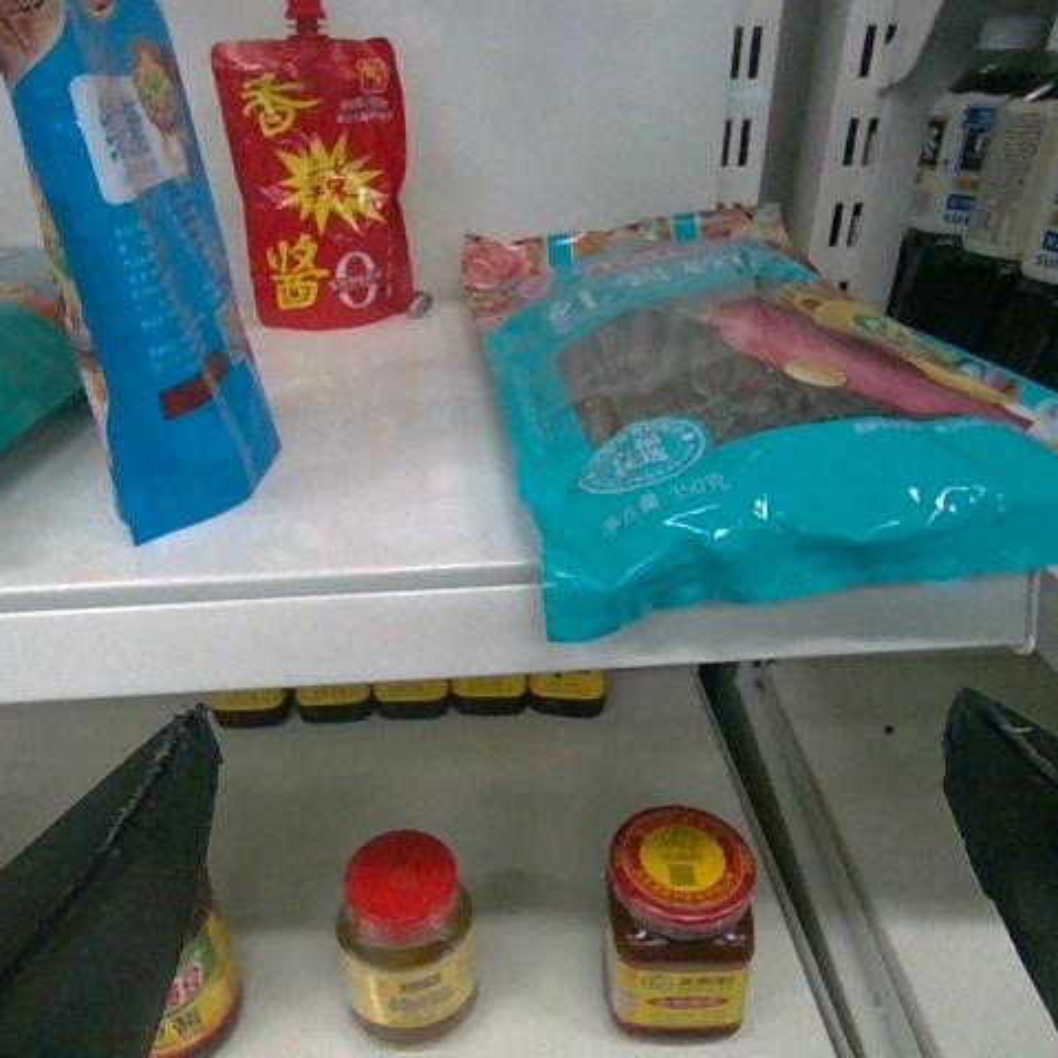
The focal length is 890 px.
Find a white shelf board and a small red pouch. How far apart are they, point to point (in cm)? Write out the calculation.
White shelf board: at (527, 794), depth ~ 61.1 cm
Small red pouch: at (311, 100), depth ~ 47.0 cm
Offset across the image ~ 42.5 cm
Depth offset = 61.1 - 47.0 = 14.1 cm
Distance = sqrt(offset across the image**2 + depth offset**2) = sqrt(42.5**2 + 14.1**2) = 44.8 cm
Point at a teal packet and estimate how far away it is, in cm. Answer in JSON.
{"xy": [732, 435], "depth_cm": 27.5}
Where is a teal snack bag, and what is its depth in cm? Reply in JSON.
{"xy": [131, 230], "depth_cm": 25.7}
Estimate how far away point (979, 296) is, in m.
0.47
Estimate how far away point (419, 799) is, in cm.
60.8
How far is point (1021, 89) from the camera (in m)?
0.44
